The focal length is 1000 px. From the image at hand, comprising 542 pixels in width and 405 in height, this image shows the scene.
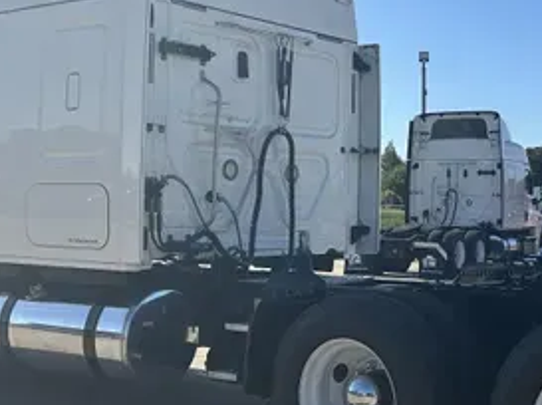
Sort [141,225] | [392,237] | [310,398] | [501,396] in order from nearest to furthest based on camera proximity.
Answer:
[501,396] → [310,398] → [141,225] → [392,237]

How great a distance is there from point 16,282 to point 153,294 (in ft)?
5.18

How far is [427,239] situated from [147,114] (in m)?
12.3

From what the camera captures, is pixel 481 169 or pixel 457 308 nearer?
pixel 457 308

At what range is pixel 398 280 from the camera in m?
5.79

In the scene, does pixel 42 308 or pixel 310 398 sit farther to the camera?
pixel 42 308

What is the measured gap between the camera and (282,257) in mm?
7288

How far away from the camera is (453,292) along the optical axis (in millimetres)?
5263

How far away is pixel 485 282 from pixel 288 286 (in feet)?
3.66

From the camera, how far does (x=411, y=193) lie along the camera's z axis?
65.1 feet

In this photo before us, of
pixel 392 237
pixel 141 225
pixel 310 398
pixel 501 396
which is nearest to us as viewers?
pixel 501 396

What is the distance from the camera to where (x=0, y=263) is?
7379mm

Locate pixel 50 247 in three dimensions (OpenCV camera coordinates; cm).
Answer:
(-148, 30, 689)

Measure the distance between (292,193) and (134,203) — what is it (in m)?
1.44

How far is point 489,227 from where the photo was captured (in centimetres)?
1875

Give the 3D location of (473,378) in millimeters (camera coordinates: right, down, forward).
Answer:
(1002, 868, 4938)

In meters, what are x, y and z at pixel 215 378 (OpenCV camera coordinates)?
(-0.34, 1.08, 6.26)

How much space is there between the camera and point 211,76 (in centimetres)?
679

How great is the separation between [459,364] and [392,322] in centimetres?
38

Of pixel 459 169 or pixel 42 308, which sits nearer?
pixel 42 308

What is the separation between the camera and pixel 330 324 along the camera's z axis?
523cm

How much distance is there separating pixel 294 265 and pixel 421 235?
452 inches

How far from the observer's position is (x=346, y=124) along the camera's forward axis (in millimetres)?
7893
